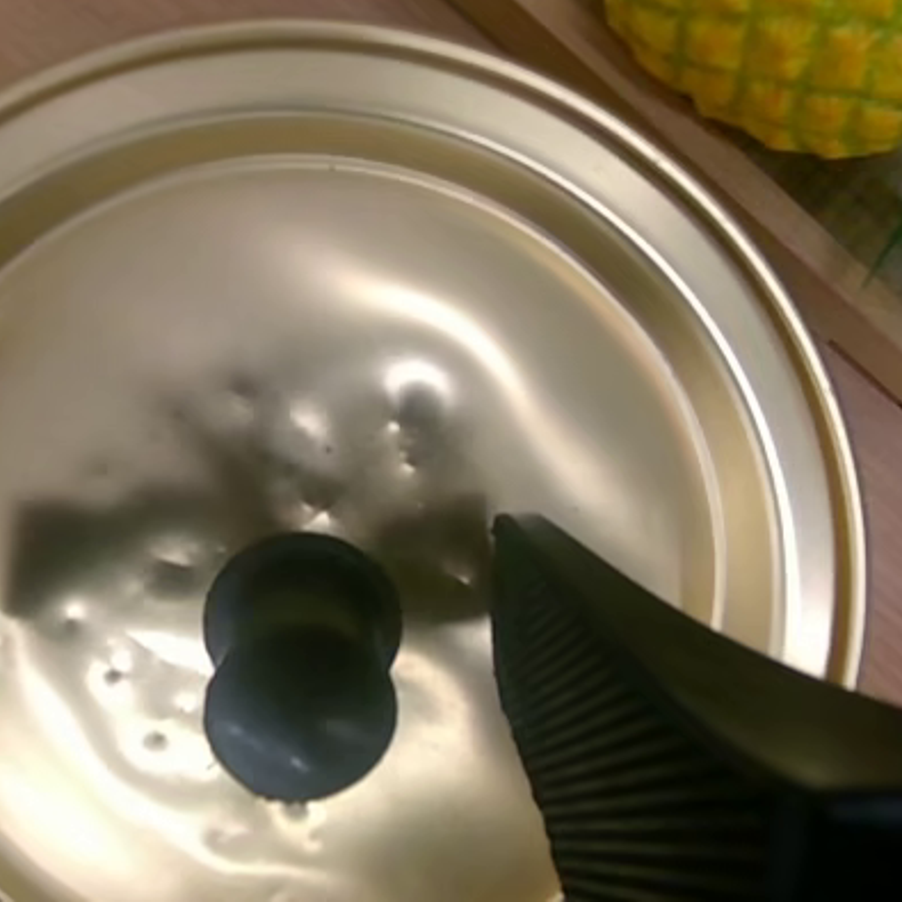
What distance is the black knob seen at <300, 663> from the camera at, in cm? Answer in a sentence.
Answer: From the lens, the black knob seen at <300, 663> is about 10 cm away.
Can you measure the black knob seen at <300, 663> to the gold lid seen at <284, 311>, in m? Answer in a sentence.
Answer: The estimated distance from the gold lid seen at <284, 311> to the black knob seen at <300, 663> is 0.05 m.
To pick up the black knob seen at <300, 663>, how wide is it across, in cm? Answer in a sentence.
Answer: For the black knob seen at <300, 663>, the width is 2 cm.
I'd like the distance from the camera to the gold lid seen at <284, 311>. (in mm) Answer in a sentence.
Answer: From where the picture was taken, the gold lid seen at <284, 311> is about 130 mm away.
